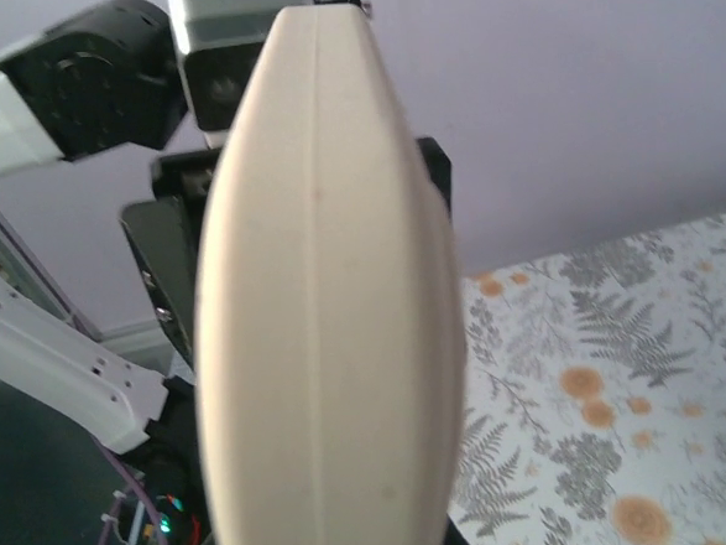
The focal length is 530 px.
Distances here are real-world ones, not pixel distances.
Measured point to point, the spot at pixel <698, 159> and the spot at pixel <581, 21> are 0.269 m apart.
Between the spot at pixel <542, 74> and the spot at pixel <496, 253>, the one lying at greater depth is the spot at pixel <496, 253>.
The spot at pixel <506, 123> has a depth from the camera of 0.664 m.
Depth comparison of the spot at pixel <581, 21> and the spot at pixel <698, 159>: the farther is the spot at pixel <698, 159>.
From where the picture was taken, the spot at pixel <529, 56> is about 0.614 m away.
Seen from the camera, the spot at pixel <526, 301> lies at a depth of 0.670 m.
